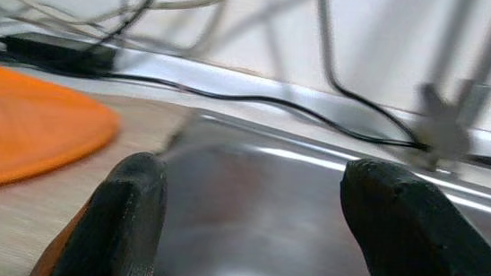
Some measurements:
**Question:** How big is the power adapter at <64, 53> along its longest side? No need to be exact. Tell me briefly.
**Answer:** Approximately 15 centimeters.

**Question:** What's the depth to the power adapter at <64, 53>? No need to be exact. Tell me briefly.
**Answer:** Around 44 centimeters.

